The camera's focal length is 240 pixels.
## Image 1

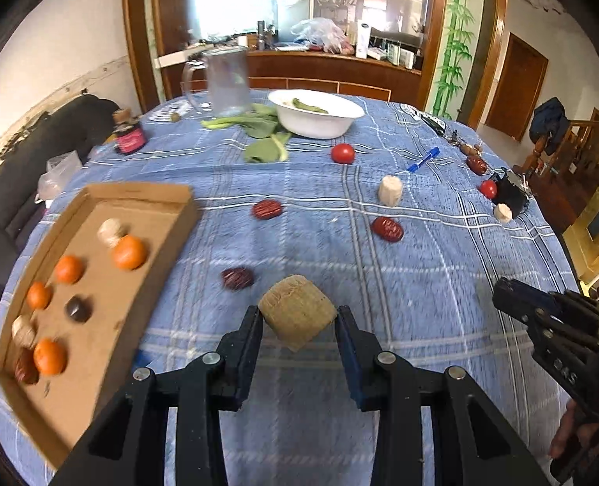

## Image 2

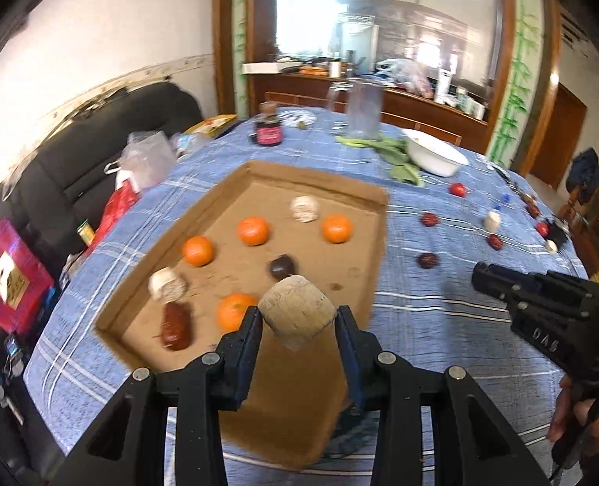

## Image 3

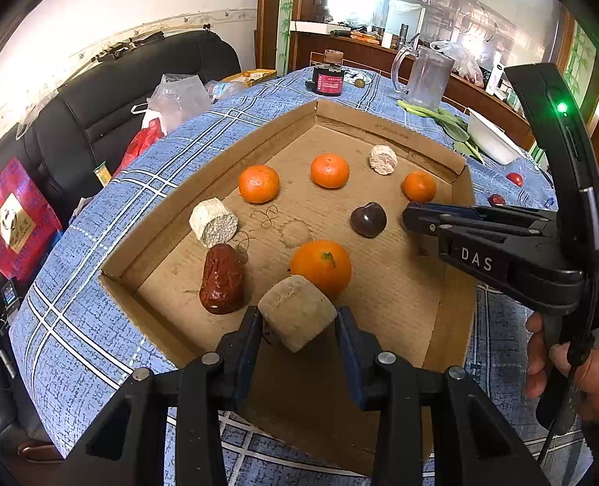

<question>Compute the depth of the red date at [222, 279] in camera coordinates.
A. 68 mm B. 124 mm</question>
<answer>B.</answer>
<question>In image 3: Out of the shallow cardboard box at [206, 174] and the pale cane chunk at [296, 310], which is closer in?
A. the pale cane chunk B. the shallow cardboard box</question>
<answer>A.</answer>
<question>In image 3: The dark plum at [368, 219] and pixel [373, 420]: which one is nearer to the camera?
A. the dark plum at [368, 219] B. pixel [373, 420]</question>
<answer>B.</answer>
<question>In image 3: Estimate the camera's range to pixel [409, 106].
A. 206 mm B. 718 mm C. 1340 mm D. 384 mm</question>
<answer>D.</answer>
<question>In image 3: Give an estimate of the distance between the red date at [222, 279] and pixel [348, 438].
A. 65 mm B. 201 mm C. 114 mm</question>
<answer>C.</answer>
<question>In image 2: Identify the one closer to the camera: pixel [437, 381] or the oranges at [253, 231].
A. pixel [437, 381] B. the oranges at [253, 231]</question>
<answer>A.</answer>
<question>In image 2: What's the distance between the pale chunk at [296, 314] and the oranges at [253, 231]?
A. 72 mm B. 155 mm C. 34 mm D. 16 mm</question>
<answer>B.</answer>
